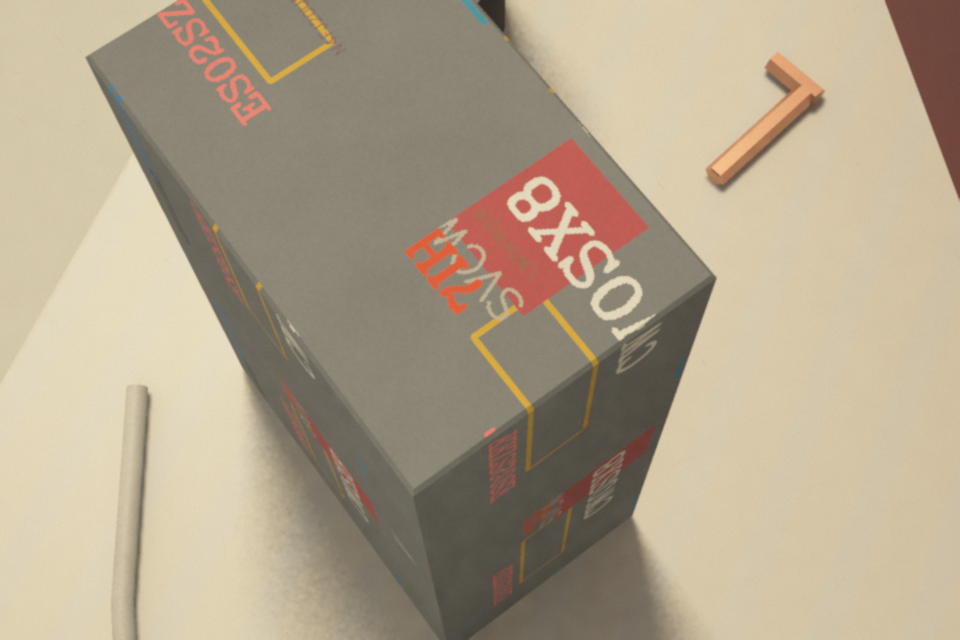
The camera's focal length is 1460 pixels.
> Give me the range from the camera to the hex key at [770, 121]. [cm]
Approx. 44.5 cm.
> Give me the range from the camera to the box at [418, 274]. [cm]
Approx. 24.7 cm.
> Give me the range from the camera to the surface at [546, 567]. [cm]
Approx. 38.3 cm.
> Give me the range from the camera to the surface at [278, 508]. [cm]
Approx. 41.0 cm.
